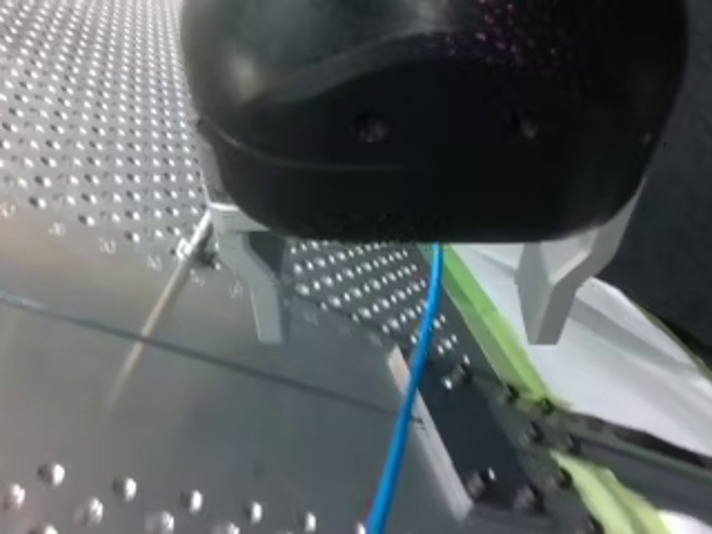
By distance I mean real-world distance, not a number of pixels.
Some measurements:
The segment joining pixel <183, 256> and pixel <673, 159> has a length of 72.7 cm.
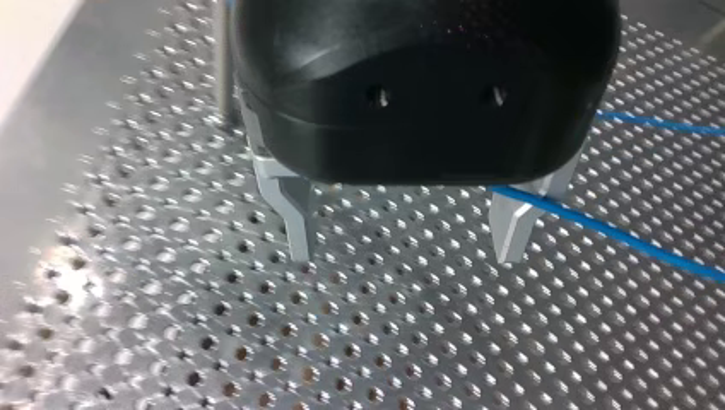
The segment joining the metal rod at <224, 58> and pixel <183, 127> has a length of 7.2 cm.
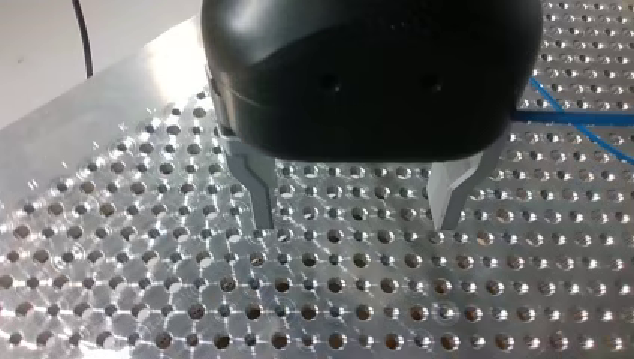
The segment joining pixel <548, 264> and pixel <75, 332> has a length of 25.0 cm.
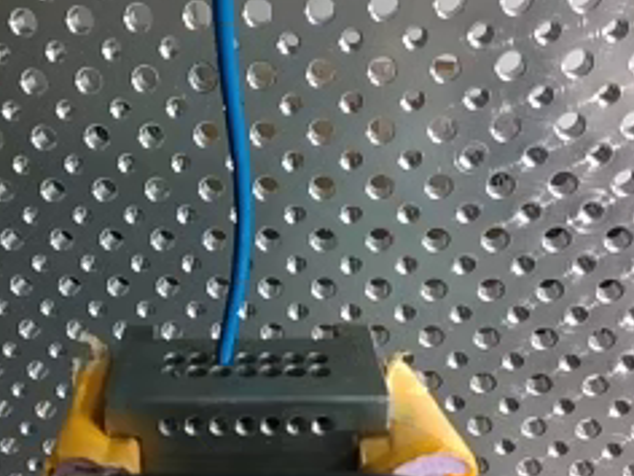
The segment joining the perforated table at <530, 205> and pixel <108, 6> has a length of 15.9 cm.
